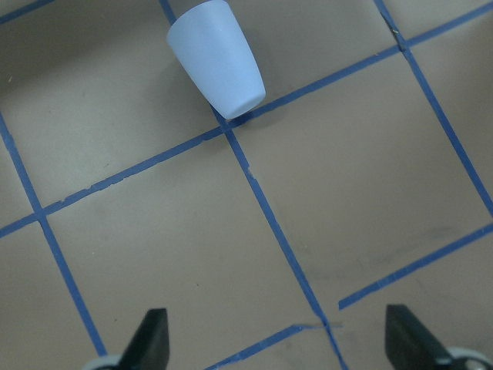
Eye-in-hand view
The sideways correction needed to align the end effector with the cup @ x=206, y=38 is 5.5 cm to the left.
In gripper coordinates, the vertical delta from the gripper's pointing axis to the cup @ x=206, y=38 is 18.2 cm up.
